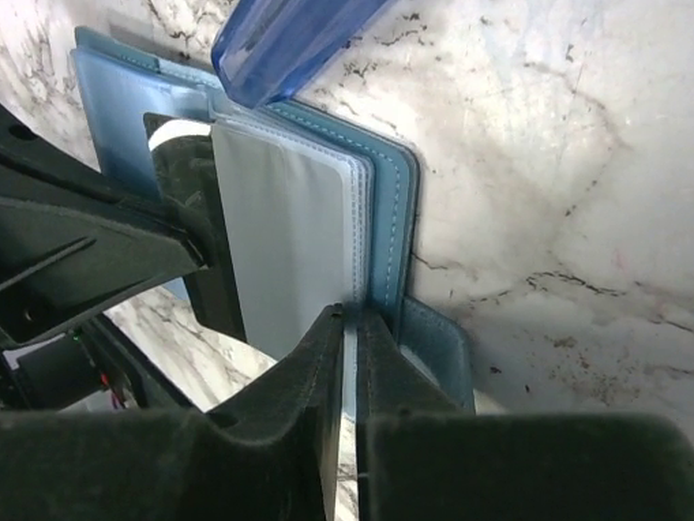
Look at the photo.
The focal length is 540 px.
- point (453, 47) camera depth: 10.0 cm.
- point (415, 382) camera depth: 9.1 cm.
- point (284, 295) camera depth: 16.6 cm.
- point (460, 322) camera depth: 13.1 cm.
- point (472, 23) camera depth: 9.5 cm.
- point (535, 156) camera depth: 9.7 cm.
